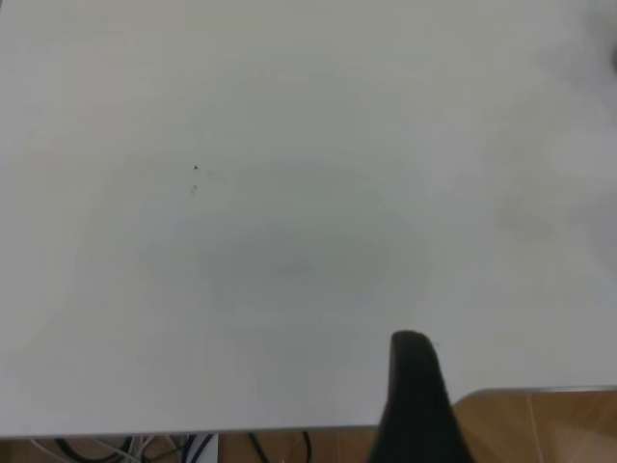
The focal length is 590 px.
**Ranking the spot at pixel column 438, row 54 and the spot at pixel column 329, row 391 by distance from the camera, which comes out farther?**
the spot at pixel column 438, row 54

**Measure the spot at pixel column 438, row 54 to the spot at pixel column 173, row 366, straight line. (in inches) Round it.**
about 16 inches

**Camera-to-spot at pixel column 173, row 366 range? (in inches) Round it.**
about 18 inches

**Could you tell me how far apart the spot at pixel column 298, row 101 and the spot at pixel column 395, row 322 really are? (in inches) Round it.**
about 9 inches

**How much farther from the viewer is the spot at pixel column 298, row 101 than the spot at pixel column 395, row 322? (in inches) Round it.**
about 4 inches

